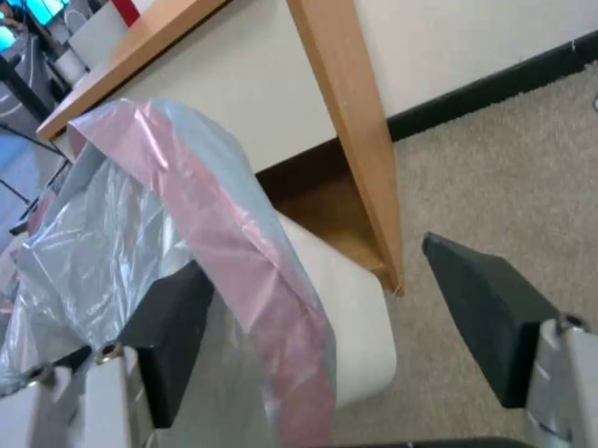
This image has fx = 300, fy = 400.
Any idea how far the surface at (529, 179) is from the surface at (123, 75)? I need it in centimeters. 63.5 cm
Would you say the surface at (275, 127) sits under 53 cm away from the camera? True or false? true
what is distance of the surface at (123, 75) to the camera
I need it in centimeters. 33.6 cm
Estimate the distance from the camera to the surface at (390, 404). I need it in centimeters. 45.2 cm
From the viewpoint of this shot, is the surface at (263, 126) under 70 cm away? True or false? true
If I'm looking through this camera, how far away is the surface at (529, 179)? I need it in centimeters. 52.7 cm
